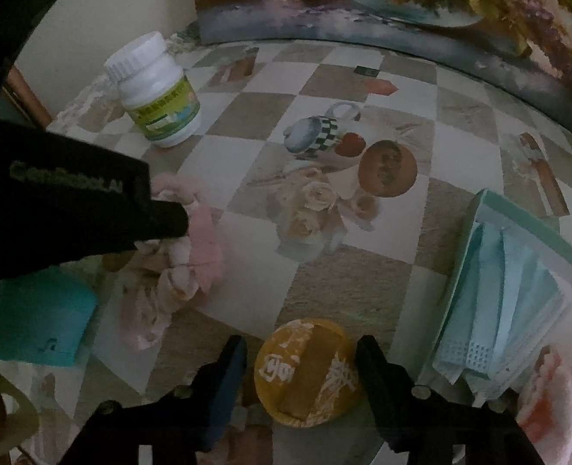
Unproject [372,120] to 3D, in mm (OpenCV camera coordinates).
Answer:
(68, -92, 195)

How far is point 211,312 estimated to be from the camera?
0.477 feet

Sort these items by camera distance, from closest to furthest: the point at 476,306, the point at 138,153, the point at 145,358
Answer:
the point at 476,306 < the point at 145,358 < the point at 138,153

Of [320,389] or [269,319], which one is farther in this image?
[269,319]

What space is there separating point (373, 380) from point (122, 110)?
0.400m

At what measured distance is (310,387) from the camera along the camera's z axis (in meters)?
0.105

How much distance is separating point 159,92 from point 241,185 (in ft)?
0.342

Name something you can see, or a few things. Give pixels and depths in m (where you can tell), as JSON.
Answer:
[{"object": "round yellow disc", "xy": [307, 374], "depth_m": 0.108}, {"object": "flower painting", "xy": [403, 4]}, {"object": "green-rimmed tray", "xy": [555, 235]}]

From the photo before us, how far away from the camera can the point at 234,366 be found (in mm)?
95

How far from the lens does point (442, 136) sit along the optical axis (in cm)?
17.8

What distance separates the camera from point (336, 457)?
3.83 inches

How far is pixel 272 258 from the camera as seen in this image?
15.5cm

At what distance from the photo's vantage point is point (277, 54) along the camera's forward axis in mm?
281

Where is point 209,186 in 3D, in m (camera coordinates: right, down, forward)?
(-0.056, -0.035, 0.190)

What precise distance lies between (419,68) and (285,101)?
0.163 m

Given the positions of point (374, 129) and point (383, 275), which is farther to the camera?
point (374, 129)

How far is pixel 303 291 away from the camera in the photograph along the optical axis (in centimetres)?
14.2

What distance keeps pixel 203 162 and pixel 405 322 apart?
0.184 meters
